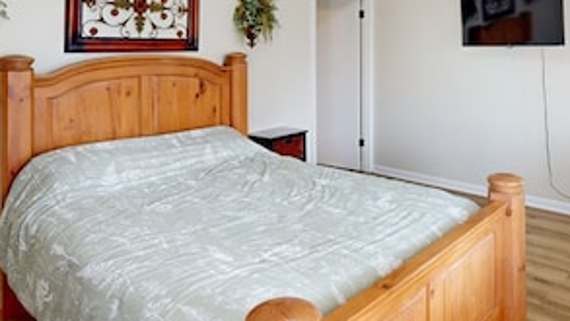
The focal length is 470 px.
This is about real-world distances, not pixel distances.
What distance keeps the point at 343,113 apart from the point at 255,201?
9.89 feet

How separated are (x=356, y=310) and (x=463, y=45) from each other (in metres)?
3.29

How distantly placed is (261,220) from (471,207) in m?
0.93

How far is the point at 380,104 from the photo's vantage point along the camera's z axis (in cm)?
487

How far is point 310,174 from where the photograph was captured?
267 cm

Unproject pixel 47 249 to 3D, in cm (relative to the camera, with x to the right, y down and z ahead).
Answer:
(-90, 32, 207)

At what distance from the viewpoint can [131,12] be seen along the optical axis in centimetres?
302

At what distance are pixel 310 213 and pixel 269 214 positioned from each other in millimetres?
176

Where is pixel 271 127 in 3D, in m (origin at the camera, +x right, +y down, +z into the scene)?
(-0.08, -0.30, 4.00)

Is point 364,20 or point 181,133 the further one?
point 364,20

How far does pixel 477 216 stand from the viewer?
1.93m

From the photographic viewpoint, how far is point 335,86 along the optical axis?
5.16 metres

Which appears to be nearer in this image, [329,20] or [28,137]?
[28,137]

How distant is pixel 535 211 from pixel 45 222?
11.1 ft

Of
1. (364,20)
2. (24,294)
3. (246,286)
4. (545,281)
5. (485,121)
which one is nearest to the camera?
(246,286)

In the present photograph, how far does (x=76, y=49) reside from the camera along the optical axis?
2.84m

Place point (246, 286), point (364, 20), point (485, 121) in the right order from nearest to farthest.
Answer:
1. point (246, 286)
2. point (485, 121)
3. point (364, 20)

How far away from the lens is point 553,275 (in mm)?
2687

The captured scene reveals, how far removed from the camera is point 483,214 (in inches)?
76.4

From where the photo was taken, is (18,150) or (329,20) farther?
(329,20)

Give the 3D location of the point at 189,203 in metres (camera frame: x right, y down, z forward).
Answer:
(-0.41, 0.18, 2.30)

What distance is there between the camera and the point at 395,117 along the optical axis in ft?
15.6

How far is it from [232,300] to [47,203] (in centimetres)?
130
